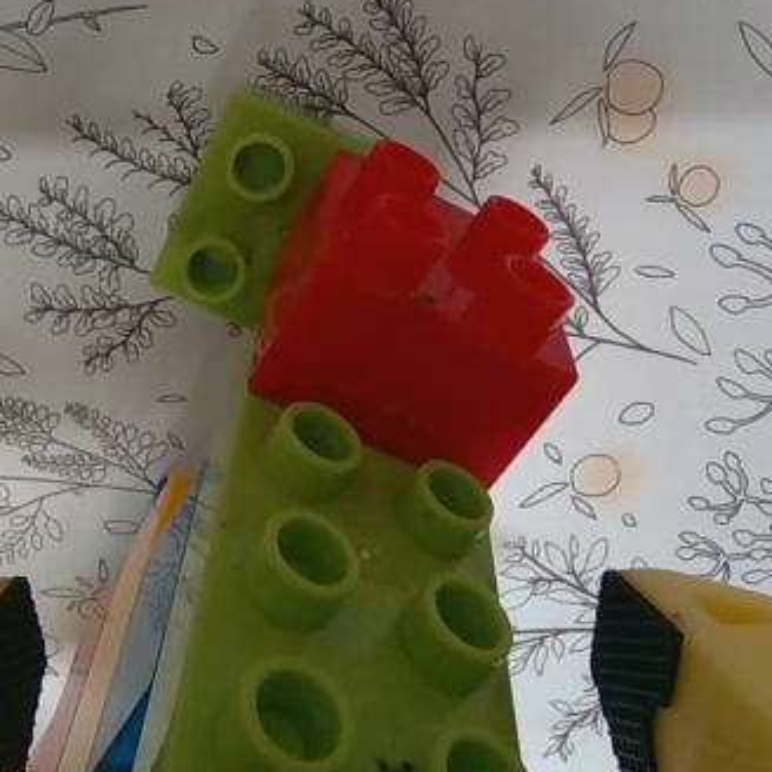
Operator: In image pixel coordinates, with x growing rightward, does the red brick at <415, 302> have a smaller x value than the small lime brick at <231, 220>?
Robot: no
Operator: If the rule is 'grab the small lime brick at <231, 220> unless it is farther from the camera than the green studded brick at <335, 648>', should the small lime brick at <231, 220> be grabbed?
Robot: no
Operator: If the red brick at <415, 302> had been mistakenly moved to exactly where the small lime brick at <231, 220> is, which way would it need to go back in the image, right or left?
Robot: right
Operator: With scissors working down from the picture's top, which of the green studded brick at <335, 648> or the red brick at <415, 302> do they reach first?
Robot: the red brick
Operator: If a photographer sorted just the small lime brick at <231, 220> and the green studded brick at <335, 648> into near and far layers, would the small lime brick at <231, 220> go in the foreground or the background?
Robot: the background
